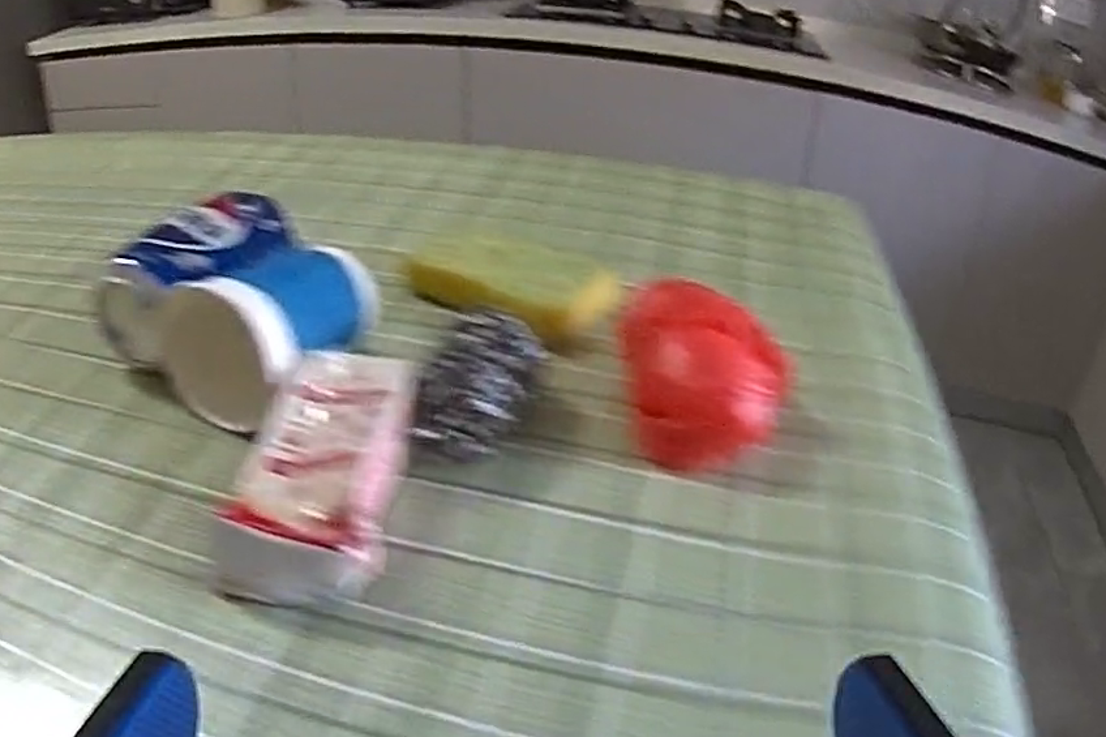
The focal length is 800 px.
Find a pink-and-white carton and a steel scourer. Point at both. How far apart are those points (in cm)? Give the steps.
Pink-and-white carton: at (321, 481), depth ≈ 26.9 cm
Steel scourer: at (483, 382), depth ≈ 30.6 cm
Gap across the image ≈ 6.6 cm
Depth gap = 30.6 − 26.9 = 3.7 cm
Straight-line distance = √(gap across the image² + depth gap²) = √(6.6² + 3.7²) = 7.6 cm
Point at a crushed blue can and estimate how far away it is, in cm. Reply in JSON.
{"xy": [197, 252], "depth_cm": 35.3}
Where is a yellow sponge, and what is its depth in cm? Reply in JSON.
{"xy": [515, 283], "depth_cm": 40.0}
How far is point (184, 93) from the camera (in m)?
1.777
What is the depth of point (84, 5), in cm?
180.7
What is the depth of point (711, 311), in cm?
33.0
